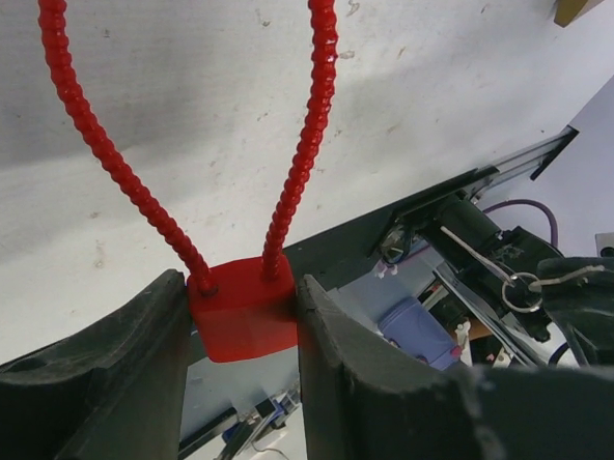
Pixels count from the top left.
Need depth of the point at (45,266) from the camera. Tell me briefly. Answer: The depth is 18.0 cm.
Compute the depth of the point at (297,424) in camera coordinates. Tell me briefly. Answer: 99.5 cm, roughly.
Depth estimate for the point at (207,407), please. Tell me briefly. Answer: The point at (207,407) sits about 56.8 cm away.
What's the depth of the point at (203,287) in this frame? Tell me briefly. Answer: 12.8 cm.
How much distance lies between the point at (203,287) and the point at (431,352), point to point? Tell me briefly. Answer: ~79.5 cm
